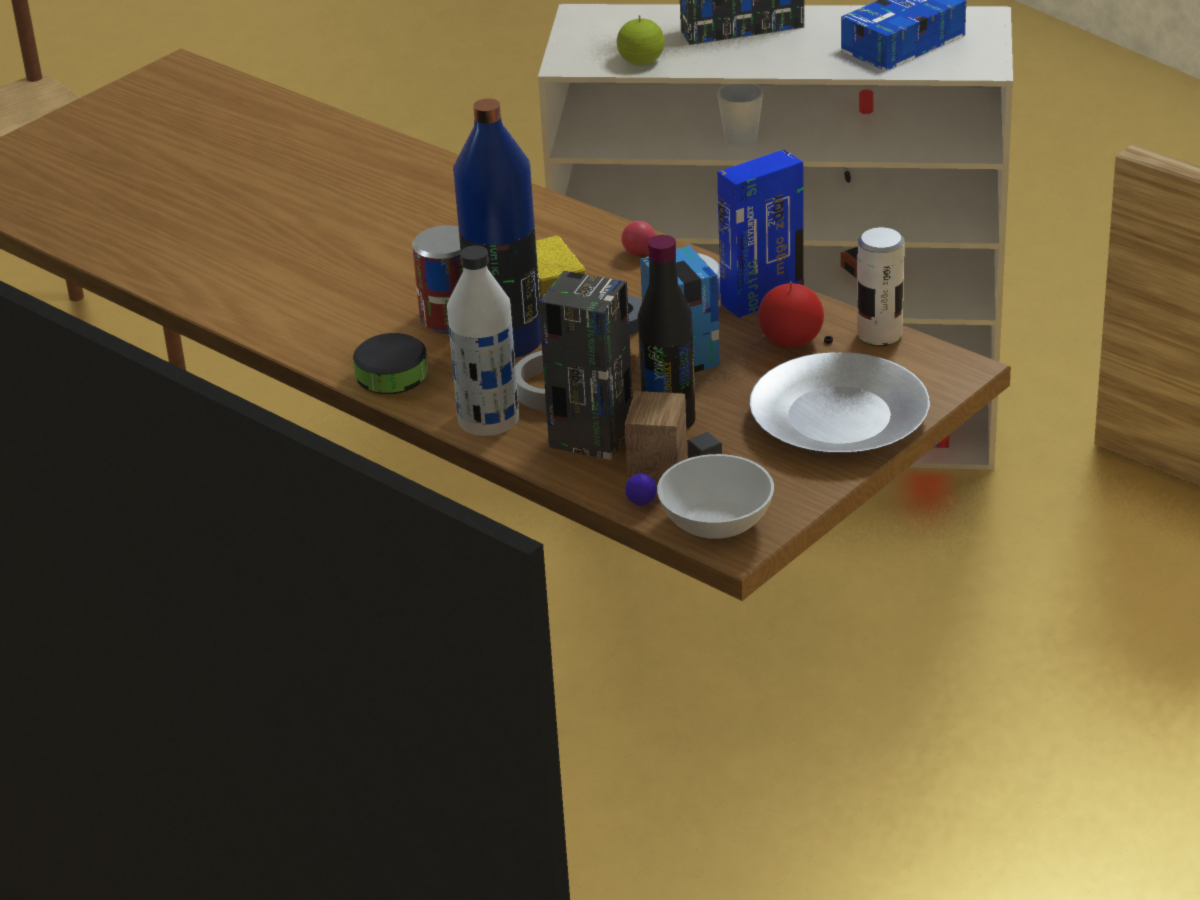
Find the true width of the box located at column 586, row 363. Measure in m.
0.10
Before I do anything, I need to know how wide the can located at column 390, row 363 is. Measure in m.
0.08
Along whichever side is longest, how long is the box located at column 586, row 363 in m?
0.20
